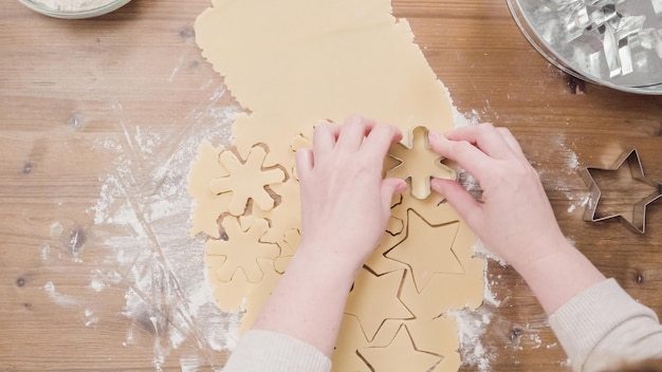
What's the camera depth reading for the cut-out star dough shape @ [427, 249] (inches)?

35.1 in

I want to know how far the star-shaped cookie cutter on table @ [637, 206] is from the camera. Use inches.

35.7 in

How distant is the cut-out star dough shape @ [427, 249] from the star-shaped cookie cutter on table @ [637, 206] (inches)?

8.7 in

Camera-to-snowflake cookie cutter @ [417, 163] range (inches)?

35.2 in

